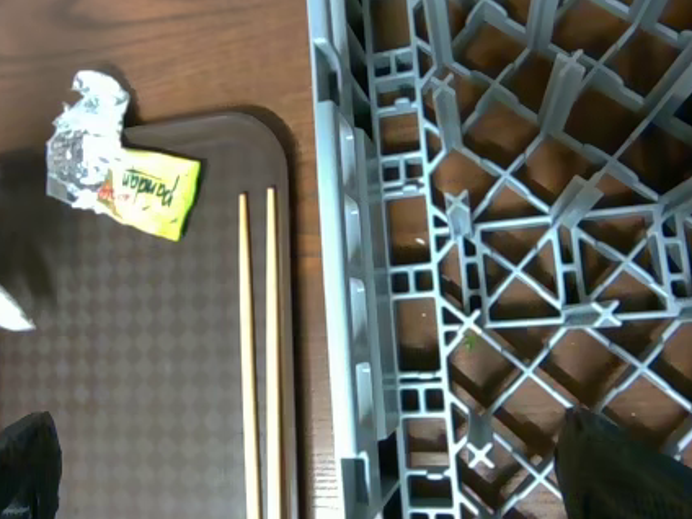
**Question:** camera distance: point column 599, row 248 less than point column 299, row 70? Write 1 for yes and 0 for no.
**Answer:** 1

**Question:** Which is closer to where the photo was taken from, point column 661, row 198 or point column 284, row 234? Reply in plain English.
**Answer:** Closer: point column 661, row 198

**Question:** How far apart are point column 284, row 234 and point column 532, row 320 in real space, point to point? Reply in plain English.
**Answer:** approx 0.155 m

**Question:** Please tell me the depth of point column 524, row 160 as seen from the camera. Reply in plain English.
**Answer:** 0.301 m.

